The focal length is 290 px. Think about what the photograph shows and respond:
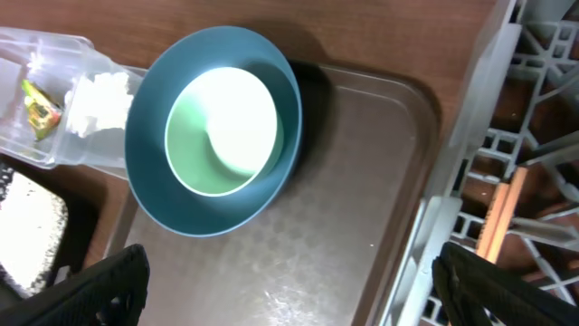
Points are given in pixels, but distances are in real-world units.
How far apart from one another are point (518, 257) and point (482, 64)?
14.6 centimetres

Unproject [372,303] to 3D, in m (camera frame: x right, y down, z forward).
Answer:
(0.070, 0.116, 0.239)

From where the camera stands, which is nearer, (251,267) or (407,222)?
(407,222)

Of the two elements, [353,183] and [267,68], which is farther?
[267,68]

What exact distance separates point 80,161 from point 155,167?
0.07m

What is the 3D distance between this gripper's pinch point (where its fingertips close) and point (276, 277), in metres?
0.20

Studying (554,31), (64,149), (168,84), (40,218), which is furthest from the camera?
(40,218)

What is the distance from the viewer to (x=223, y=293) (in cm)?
29.8

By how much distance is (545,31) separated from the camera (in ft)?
0.70

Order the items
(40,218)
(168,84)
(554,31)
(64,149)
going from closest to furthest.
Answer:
(554,31), (64,149), (168,84), (40,218)

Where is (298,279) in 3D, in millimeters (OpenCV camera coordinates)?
(11, 109, 271)

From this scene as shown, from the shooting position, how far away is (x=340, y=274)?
25.8 centimetres

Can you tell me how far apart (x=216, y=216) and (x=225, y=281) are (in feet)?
0.23

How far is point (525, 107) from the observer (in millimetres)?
219

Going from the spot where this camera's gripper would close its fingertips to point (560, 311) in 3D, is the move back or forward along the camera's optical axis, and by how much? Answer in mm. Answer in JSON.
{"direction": "back", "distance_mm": 38}

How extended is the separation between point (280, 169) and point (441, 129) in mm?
142

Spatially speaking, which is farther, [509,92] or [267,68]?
[267,68]

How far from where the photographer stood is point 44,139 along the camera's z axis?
1.344 ft

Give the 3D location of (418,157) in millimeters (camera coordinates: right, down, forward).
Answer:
(111, -4, 246)

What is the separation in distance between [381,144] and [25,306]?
0.811ft

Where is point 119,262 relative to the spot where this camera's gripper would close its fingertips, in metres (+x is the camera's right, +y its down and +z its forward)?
(-0.047, -0.007, -0.013)

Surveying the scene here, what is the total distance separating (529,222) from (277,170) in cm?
19.0

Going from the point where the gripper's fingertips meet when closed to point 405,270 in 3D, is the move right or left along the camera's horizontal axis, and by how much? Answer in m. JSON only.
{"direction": "right", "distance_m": 0.078}

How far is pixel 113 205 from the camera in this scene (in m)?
0.38

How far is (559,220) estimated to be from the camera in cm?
20.0

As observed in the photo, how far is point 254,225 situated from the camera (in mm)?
295

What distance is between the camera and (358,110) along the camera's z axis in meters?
0.27
